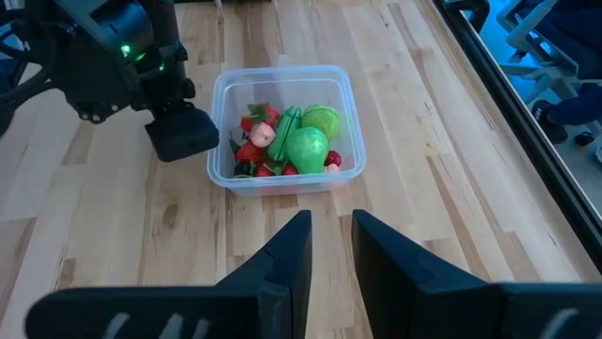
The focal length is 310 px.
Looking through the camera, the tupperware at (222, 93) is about 37.9 cm away.
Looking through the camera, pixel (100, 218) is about 35.9 cm away.
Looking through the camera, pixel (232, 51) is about 51.5 cm away.
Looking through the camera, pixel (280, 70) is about 40.1 cm away.
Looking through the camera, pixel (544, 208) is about 37.2 cm away.
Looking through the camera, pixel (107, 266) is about 33.2 cm away.
